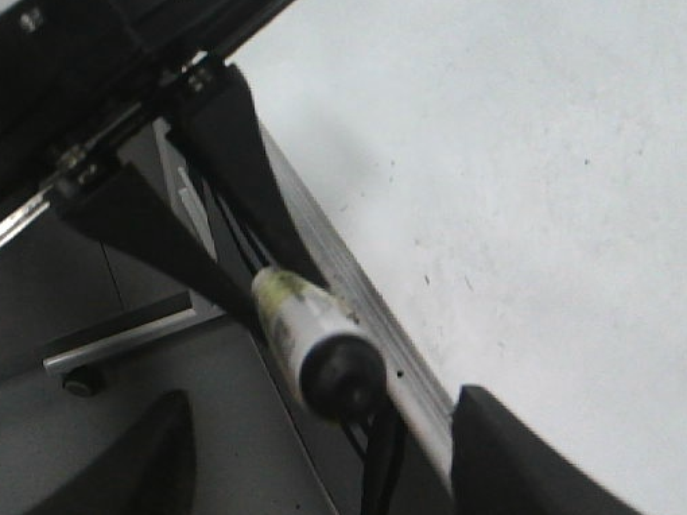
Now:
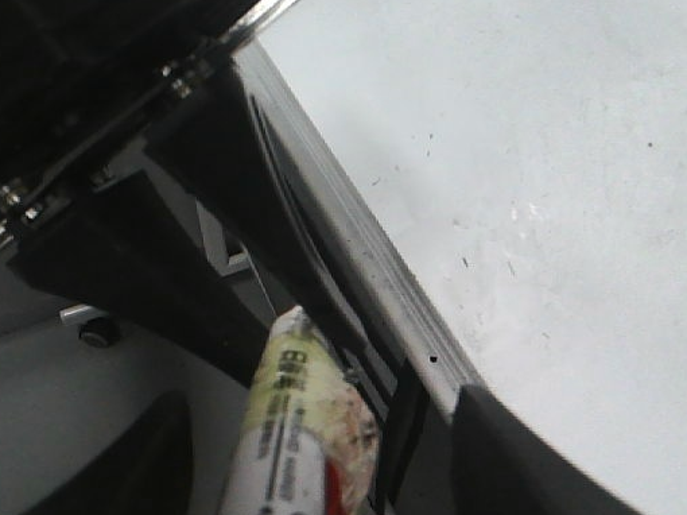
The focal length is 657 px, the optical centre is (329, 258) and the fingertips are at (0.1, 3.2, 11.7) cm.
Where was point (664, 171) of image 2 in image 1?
[600, 186]
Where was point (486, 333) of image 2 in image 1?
[448, 346]
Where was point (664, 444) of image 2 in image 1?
[612, 439]
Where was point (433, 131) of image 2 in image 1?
[394, 158]
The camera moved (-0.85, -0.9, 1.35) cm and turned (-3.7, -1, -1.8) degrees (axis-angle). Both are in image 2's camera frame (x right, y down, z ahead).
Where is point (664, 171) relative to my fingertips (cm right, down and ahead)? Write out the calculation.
Match in image 1: (600, 186)
Lens distortion: small
Corrected for the turn = (600, 186) rotated by (3.7, 1, 1.8) degrees = (619, 151)
Shift in x = 619 − 664 = -45 px
Pixels from centre = 619 − 329 = 290 px
Depth = (focal length × move right − pixels from centre × move ahead) ÷ shift = (657 × (-0.85) − 290 × 1.35) ÷ (-45) = (-558.45 − 391.5) ÷ (-45) = -949.95 ÷ (-45) = 21.1 cm
Right of the camera ≈ 10.6 cm
Down from the camera ≈ -2.7 cm
From the fingertips = (right, down, depth) − fingertips = (10.6, -2.7, 21.1) − (0.1, 3.2, 11.7) = (10.5, -5.9, 9.4) cm
Is that point where the fingertips would close? no
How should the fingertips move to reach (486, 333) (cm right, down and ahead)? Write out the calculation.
Match in image 1: (448, 346)
Lens distortion: small
Corrected for the turn = (448, 346) rotated by (3.7, 1, 1.8) degrees = (457, 307)
Shift in x = 457 − 486 = -29 px
Pixels from centre = 457 − 329 = 128 px
Depth = (focal length × move right − pixels from centre × move ahead) ÷ shift = (657 × (-0.85) − 128 × 1.35) ÷ (-29) = (-558.45 − 172.8) ÷ (-29) = -731.25 ÷ (-29) = 25.2 cm
Right of the camera = (x − centre x) × depth ÷ focal length = (486 − 329) × 25.2 ÷ 657 = 6.0 cm
Down from the camera = (y − centre y) × depth ÷ focal length = (333 − 258) × 25.2 ÷ 657 = 2.9 cm
From the fingertips = (right, down, depth) − fingertips = (6.0, 2.9, 25.2) − (0.1, 3.2, 11.7) = (5.9, -0.3, 13.5) cm
Is that point where the fingertips would close? no
